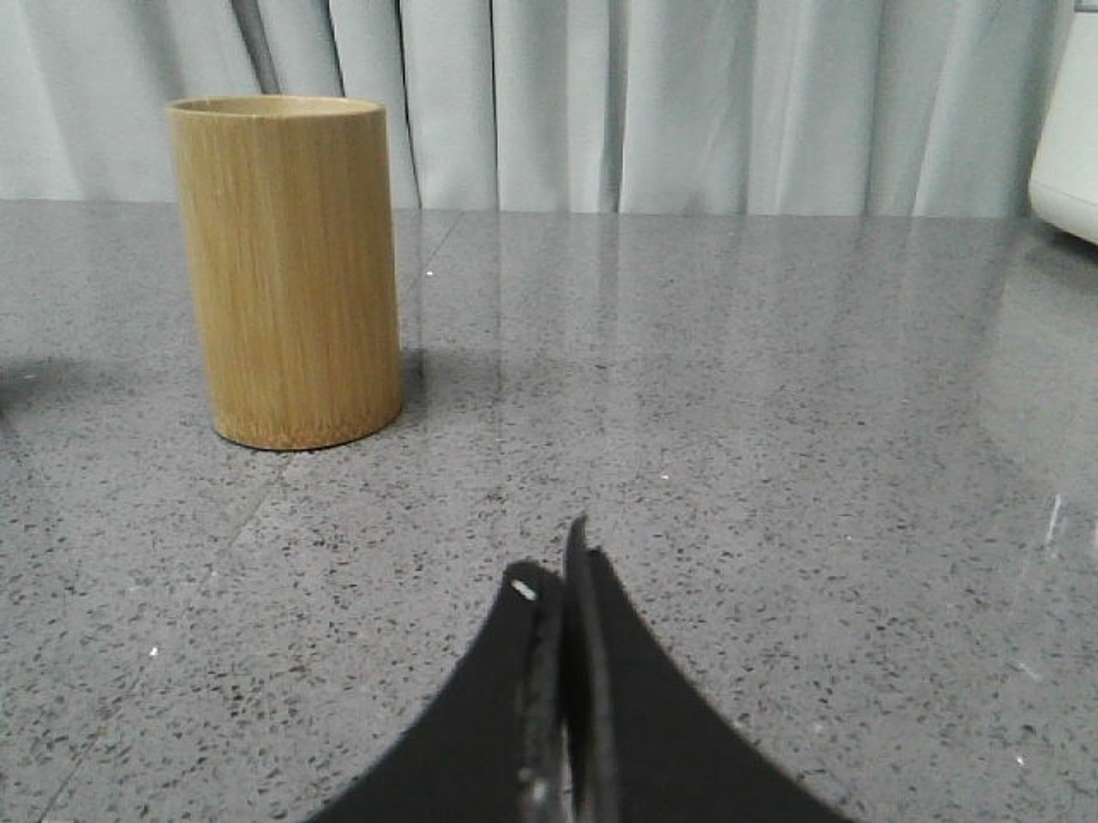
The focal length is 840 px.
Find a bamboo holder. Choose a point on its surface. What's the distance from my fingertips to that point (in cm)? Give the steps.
Where the fingertips would meet: pixel (565, 623), depth ≈ 11.7 cm
Bamboo holder: pixel (294, 273), depth ≈ 31.4 cm
Forward = object depth - fingertip depth = 31.4 - 11.7 = 19.7 cm
Right of the fingertips ≈ -9.6 cm
Down from the fingertips ≈ -7.6 cm
Straight-line distance = √(forward² + right² + down²) = √(19.7² + (-9.6)² + (-7.6)²) = 23.2 cm
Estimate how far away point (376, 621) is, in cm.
24.9
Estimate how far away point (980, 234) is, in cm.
68.5
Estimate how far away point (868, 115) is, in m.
0.697
